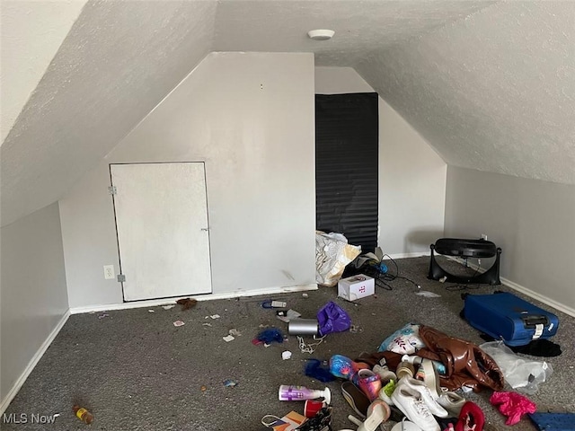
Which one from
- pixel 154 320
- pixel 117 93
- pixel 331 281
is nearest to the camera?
pixel 117 93

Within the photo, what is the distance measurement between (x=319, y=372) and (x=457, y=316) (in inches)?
54.4

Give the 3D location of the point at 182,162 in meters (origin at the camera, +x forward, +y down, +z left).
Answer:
(3.48, -0.45, 0.88)

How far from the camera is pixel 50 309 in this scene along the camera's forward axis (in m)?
3.08

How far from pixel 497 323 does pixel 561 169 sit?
132cm

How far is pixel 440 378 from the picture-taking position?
91.1 inches

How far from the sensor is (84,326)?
3246 mm

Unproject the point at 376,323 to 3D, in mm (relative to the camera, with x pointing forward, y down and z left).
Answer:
(3178, 834, -689)

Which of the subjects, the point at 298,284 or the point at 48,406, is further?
the point at 298,284

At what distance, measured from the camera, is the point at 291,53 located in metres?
3.51

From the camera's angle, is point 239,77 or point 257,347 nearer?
point 257,347

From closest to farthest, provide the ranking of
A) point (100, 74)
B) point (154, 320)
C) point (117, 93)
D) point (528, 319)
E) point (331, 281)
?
1. point (100, 74)
2. point (117, 93)
3. point (528, 319)
4. point (154, 320)
5. point (331, 281)

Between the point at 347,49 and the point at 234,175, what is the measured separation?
1.42m

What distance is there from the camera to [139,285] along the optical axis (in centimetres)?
358

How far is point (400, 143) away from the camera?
465 cm

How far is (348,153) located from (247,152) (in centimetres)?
136

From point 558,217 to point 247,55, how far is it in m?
2.87

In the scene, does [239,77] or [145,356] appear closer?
[145,356]

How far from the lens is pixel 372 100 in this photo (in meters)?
4.48

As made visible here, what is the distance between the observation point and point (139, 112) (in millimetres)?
3014

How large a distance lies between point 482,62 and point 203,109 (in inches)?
82.7

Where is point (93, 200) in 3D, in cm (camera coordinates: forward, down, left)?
(340, -12, 160)

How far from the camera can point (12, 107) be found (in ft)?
4.09
